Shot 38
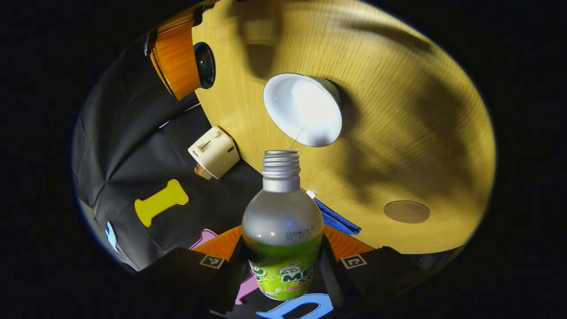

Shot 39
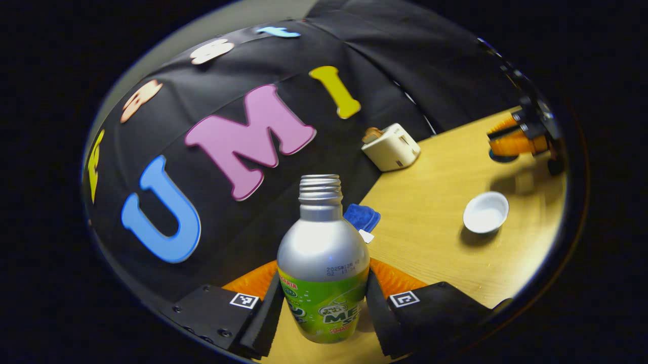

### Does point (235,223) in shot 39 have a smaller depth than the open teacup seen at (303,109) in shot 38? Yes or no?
no

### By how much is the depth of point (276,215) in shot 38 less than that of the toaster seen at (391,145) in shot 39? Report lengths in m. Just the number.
0.472

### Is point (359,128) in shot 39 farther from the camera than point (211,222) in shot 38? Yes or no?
yes

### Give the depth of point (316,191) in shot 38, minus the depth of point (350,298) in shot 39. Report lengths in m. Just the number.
0.305

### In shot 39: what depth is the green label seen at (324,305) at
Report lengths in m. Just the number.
0.077

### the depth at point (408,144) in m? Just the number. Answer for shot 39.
0.557

